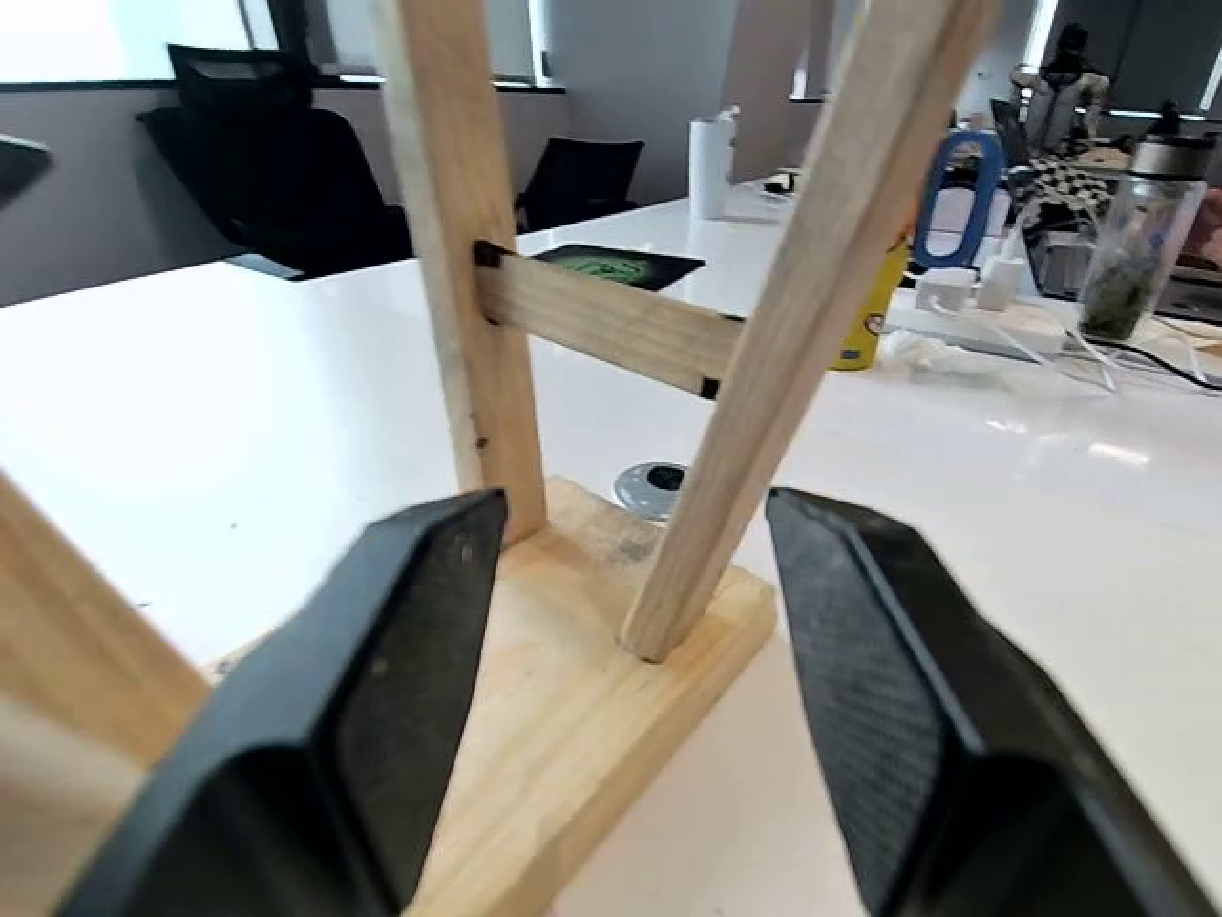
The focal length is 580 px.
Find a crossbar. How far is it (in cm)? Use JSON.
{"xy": [602, 316], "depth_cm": 17.4}
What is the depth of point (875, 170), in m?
0.10
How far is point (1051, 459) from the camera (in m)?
0.38
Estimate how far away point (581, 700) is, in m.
0.19
